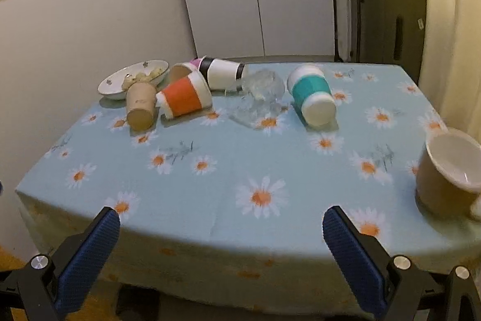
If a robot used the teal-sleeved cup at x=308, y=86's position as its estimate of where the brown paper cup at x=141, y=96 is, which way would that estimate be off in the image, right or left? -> Right
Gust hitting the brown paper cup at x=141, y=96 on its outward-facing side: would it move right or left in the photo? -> Right
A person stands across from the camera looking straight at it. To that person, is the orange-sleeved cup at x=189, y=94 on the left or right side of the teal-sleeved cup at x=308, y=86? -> Right
